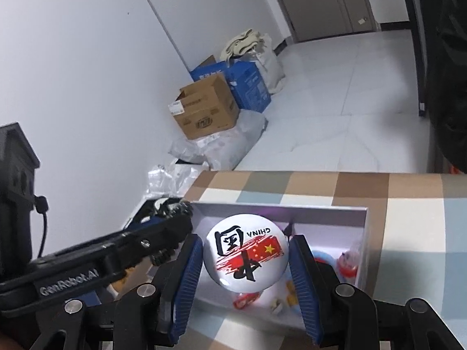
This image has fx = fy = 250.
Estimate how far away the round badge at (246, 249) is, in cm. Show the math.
Real span: about 3.7 cm
Endpoints: (246, 214), (246, 293)
Span in the image = 293 - 214 = 79 px
Distance = focal length * real span / span in the image = 250 * 3.7 / 79 = 11.7 cm
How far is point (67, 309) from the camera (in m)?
0.060
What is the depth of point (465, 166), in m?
0.325
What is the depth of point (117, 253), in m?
0.111
